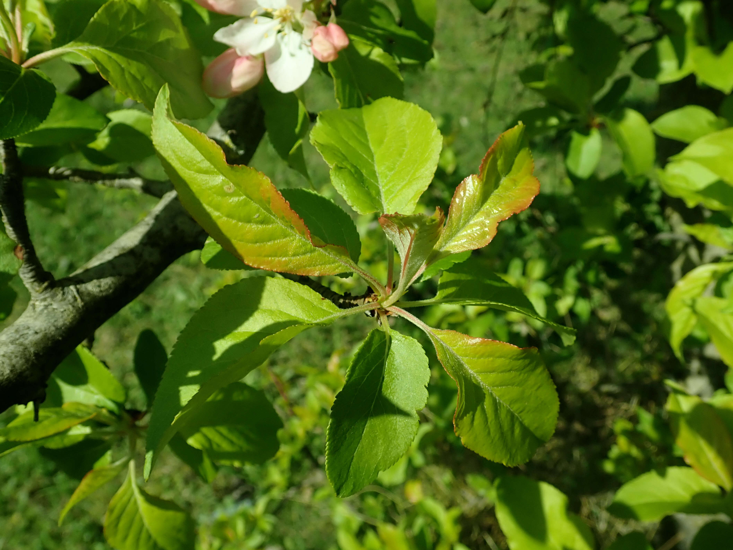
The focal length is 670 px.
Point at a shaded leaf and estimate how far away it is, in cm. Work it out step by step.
Location: (239, 203)
Edge pixels: (154, 130), (335, 273)
Span in the image = sqrt((335 - 154)^2 + (273 - 130)^2) = 231 px
Real span ≈ 5.7 cm
Depth = focal length * real span / span in the image = 670 * 5.7 / 231 = 16.5 cm
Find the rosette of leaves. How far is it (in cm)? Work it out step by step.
Location: (330, 245)
Edge pixels: (154, 143), (555, 404)
Span in the image = sqrt((555 - 154)^2 + (404 - 143)^2) = 478 px
Real span ≈ 12.8 cm
Depth = focal length * real span / span in the image = 670 * 12.8 / 478 = 17.9 cm
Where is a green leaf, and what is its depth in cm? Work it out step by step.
Location: (230, 346)
Edge pixels: (145, 463), (300, 284)
Span in the image = sqrt((300 - 145)^2 + (463 - 284)^2) = 237 px
Real span ≈ 6.2 cm
Depth = focal length * real span / span in the image = 670 * 6.2 / 237 = 17.5 cm
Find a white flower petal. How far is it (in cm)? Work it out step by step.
Location: (249, 35)
Edge pixels: (214, 39), (276, 32)
Span in the image = sqrt((276 - 214)^2 + (39 - 32)^2) = 62 px
Real span ≈ 2.1 cm
Depth = focal length * real span / span in the image = 670 * 2.1 / 62 = 22.7 cm
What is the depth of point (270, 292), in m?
0.180
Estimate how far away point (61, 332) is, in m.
0.188
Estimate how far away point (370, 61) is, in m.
0.238
